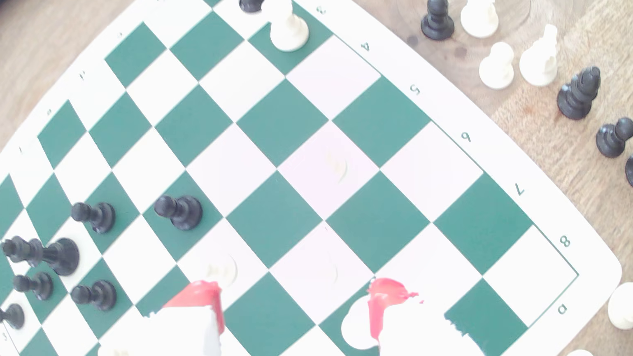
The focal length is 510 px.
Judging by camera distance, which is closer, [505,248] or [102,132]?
[505,248]

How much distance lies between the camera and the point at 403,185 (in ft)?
0.780

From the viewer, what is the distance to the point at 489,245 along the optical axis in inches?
8.81

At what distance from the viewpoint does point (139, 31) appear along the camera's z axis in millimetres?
289

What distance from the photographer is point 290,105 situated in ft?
0.845

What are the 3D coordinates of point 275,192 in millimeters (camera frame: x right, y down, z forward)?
(-20, 7, 249)

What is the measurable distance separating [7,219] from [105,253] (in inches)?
3.79

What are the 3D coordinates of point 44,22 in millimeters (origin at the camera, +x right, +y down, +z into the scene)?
(-207, -120, 315)

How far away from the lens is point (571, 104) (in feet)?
0.726

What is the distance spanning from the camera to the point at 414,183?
23.7cm

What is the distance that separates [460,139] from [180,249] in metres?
0.151

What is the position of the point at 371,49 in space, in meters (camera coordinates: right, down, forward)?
(0.028, -0.067, 0.255)

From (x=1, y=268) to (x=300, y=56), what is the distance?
0.242 meters

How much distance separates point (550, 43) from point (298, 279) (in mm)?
164

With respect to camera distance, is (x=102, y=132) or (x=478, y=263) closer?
(x=478, y=263)

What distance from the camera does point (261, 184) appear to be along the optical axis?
252mm

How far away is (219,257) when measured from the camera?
0.243 m

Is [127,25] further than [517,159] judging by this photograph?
Yes

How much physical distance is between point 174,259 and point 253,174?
0.061 m

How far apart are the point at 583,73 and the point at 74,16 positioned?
0.322 metres

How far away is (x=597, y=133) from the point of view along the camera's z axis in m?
0.222
